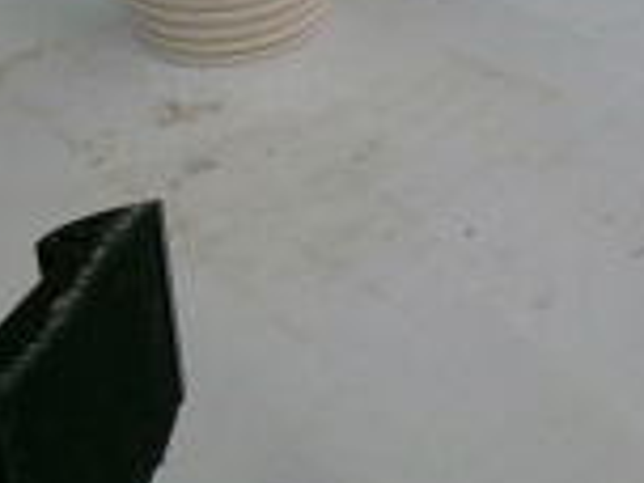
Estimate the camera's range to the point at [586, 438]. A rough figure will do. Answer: about 19 cm
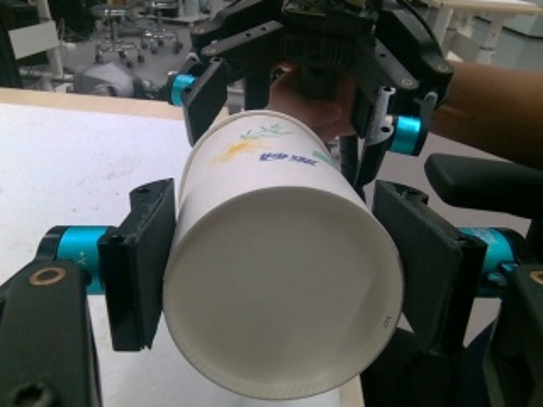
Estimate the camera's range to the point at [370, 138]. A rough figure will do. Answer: about 15 cm
